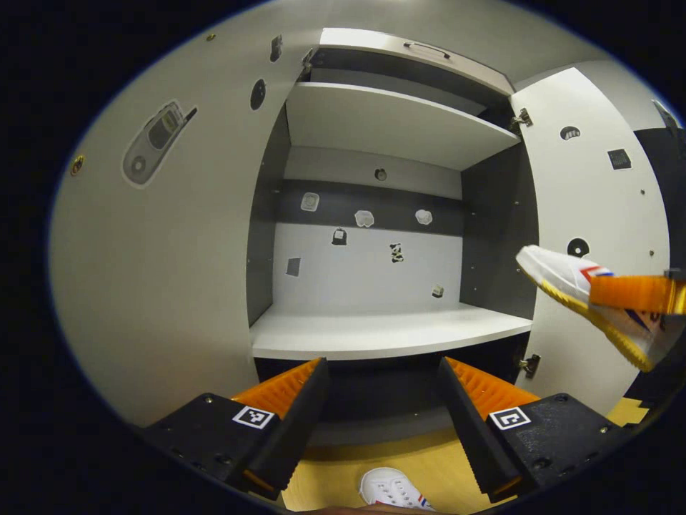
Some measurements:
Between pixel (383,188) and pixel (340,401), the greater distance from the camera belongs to pixel (383,188).
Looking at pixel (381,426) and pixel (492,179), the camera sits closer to pixel (381,426).
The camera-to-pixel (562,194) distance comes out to 23.3 centimetres.
